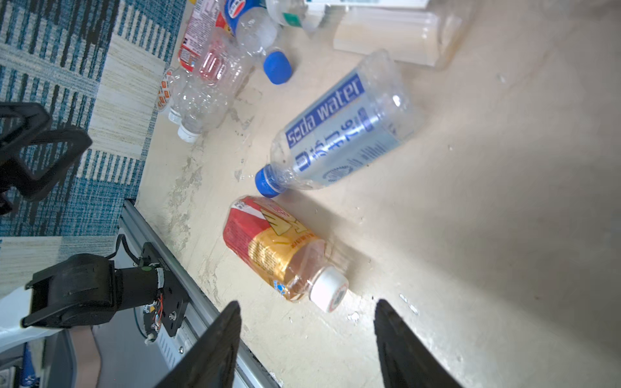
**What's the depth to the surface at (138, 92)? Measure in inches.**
21.6 inches

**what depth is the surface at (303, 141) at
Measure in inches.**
7.1 inches

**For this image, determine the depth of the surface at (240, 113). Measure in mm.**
333 millimetres

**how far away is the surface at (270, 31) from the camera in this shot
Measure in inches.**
10.3 inches

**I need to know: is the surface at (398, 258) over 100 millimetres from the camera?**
yes

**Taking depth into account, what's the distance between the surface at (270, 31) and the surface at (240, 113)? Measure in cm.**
11.4 centimetres

